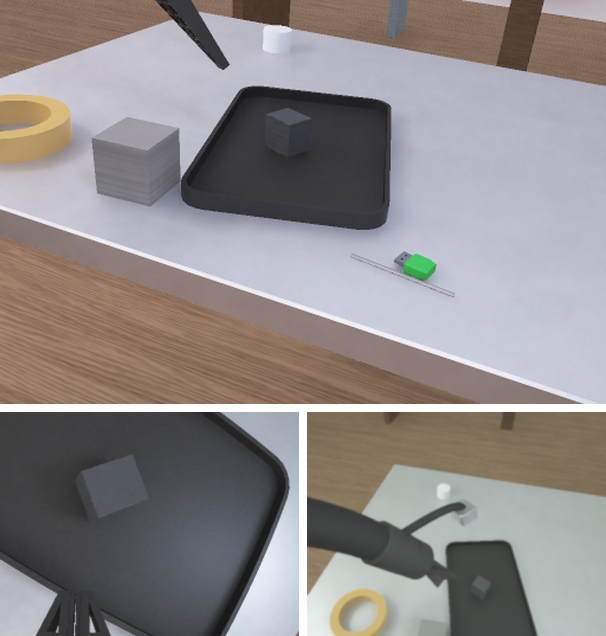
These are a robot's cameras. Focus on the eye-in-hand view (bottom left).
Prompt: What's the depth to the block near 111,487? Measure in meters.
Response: Roughly 0.187 m

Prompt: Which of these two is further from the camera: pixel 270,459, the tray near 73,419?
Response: Pixel 270,459

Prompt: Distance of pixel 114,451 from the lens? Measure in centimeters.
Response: Roughly 22.3 cm

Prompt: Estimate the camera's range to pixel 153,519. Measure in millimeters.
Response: Roughly 230 mm

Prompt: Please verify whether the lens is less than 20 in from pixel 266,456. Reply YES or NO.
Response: YES

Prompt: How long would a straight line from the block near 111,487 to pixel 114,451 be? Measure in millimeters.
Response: Roughly 47 mm

